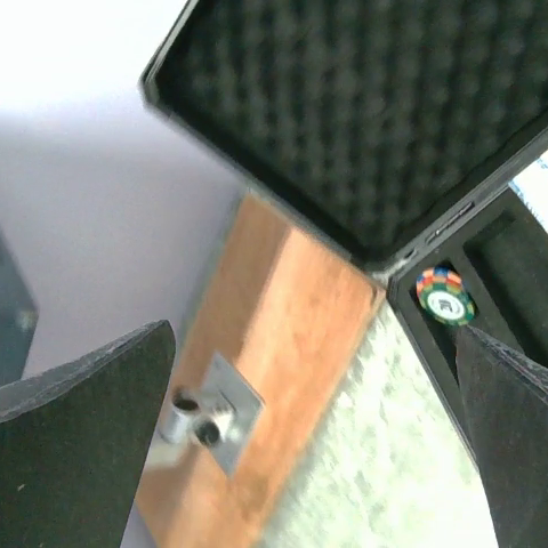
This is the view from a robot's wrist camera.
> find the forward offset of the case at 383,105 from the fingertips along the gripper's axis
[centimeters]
about 20.8 centimeters
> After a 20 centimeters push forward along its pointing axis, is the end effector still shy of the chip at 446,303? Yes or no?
no
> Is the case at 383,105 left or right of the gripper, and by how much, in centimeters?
3.6 centimeters to the right
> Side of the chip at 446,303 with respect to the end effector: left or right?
right
